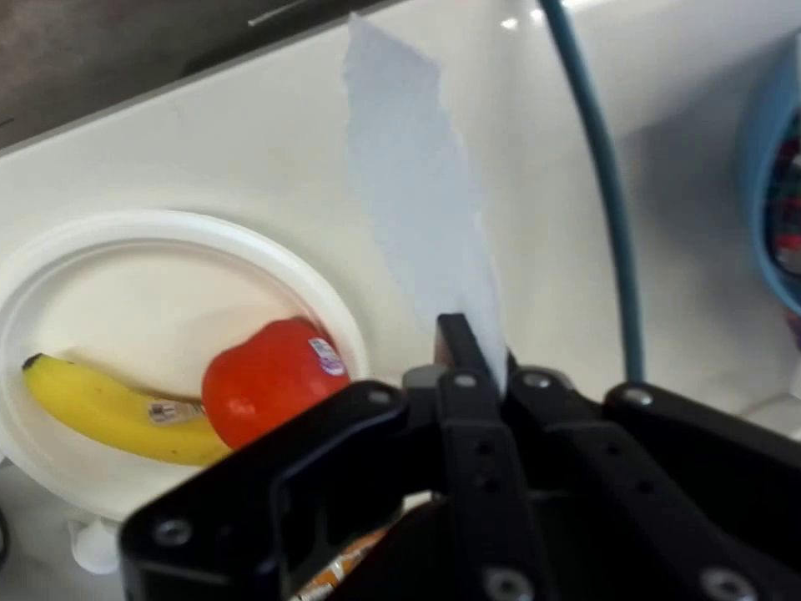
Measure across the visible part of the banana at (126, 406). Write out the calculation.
Real span ≈ 3.6 cm
Edges: (113, 447), (134, 385)
Span in pixels = √((134 − 113)² + (447 − 385)²) = 65 px
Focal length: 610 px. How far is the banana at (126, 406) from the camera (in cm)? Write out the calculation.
Depth = focal length × real span / span in pixels = 610 × 3.6 / 65 = 33.8 cm
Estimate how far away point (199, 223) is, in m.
0.309
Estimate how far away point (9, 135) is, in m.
1.192
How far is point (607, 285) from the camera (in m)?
0.357
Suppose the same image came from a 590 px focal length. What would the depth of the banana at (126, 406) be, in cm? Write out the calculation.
Depth = focal length × real span / span in pixels = 590 × 3.6 / 65 = 32.7 cm
